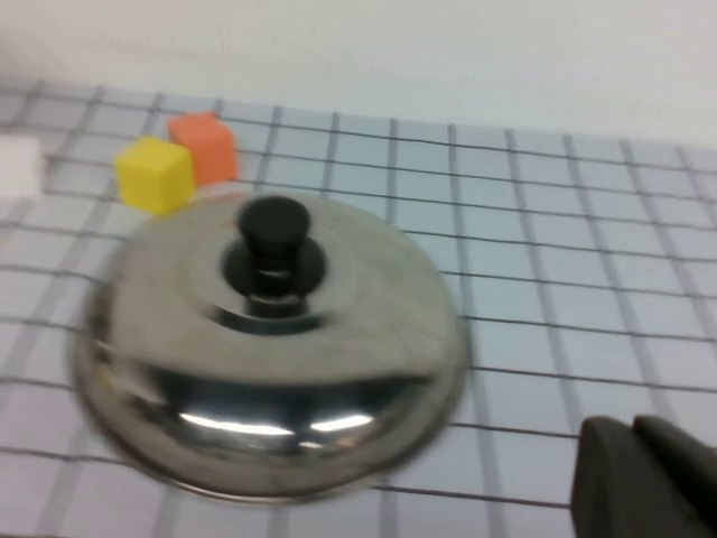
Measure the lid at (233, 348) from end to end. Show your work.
Real size ≈ 20.4 cm
Edge pixels: (75, 351), (463, 344)
Size in pixels = √((463 - 75)² + (351 - 344)²) = 388 px
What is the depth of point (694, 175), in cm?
56.6
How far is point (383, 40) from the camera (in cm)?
54.6
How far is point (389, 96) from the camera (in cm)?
57.6
